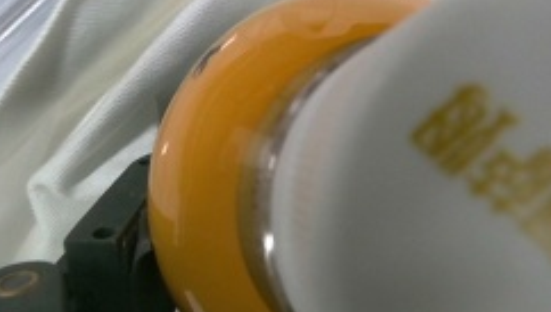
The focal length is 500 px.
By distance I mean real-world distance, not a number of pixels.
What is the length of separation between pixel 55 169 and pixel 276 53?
6.8 cm

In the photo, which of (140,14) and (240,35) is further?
(140,14)

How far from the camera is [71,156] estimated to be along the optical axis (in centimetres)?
12.1

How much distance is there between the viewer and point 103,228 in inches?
3.39

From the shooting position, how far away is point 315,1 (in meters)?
0.087

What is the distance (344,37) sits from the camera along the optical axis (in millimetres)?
83

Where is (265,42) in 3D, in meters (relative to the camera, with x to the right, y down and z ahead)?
(-0.002, -0.019, 0.084)

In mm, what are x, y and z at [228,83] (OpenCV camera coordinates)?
(-8, -12, 83)

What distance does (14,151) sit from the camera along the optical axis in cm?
11.8

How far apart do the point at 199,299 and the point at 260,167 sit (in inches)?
0.96

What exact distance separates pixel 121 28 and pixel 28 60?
2.1 centimetres

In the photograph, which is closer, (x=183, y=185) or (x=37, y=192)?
(x=183, y=185)

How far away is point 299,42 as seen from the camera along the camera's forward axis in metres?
0.083

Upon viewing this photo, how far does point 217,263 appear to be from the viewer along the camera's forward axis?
0.082 meters

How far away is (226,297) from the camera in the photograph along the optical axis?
8.1 centimetres

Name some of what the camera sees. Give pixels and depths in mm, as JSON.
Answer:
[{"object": "jar", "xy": [210, 183], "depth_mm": 82}]
